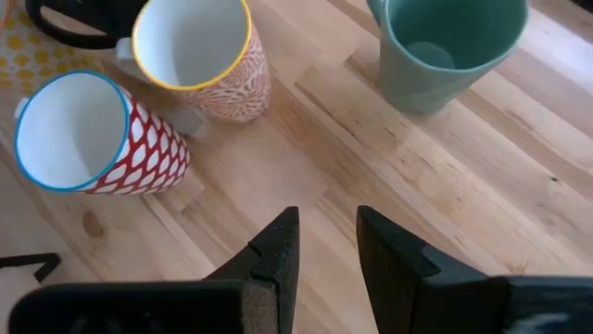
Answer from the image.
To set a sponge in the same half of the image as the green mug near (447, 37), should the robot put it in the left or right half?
right

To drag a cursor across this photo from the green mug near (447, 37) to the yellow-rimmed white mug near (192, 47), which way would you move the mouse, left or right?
left

